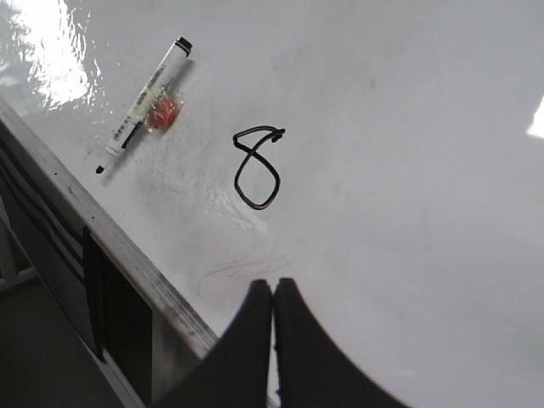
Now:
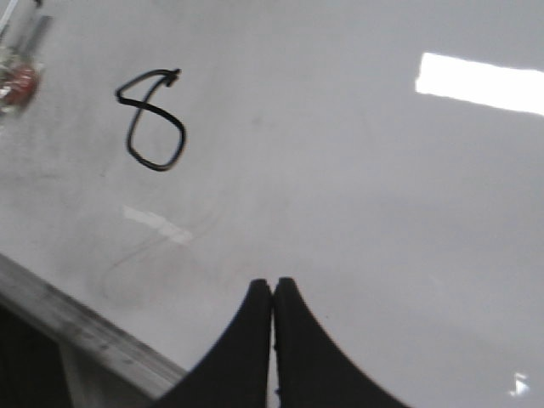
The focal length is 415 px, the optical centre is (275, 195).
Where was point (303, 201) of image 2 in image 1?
[360, 264]
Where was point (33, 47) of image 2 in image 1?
[178, 83]
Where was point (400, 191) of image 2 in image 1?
[440, 278]
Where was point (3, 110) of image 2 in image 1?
[149, 130]
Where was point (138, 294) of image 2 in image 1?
[222, 300]
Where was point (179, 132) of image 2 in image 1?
[275, 181]
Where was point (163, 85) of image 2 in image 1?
[269, 139]
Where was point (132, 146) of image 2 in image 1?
[237, 183]
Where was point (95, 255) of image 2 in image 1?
[197, 261]
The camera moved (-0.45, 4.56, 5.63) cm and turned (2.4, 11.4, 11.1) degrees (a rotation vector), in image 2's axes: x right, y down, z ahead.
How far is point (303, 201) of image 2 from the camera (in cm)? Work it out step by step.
Same point in image 1: (360, 264)
Lens distortion: small
Corrected for the turn = (360, 264) rotated by (-2.4, -11.4, -11.1) degrees = (290, 271)
Disparity in y = 271 - 201 = 70 px
Pixels from centre = 271 - 195 = 76 px
Depth = (focal length * move down - pixels from centre * move ahead) / disparity = (415 * 4.56 - 76 * 5.63) / 70 = (1892.4 - 427.88) / 70 = 1464.52 / 70 = 20.9 cm
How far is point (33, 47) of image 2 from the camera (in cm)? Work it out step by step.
Same point in image 1: (178, 83)
Lens distortion: small
Corrected for the turn = (178, 83) rotated by (-2.4, -11.4, -11.1) degrees = (67, 124)
Disparity in y = 124 - 47 = 77 px
Pixels from centre = 124 - 195 = -71 px
Depth = (focal length * move down - pixels from centre * move ahead) / disparity = (415 * 4.56 - (-71) * 5.63) / 77 = (1892.4 - (-399.73)) / 77 = 2292.13 / 77 = 29.8 cm
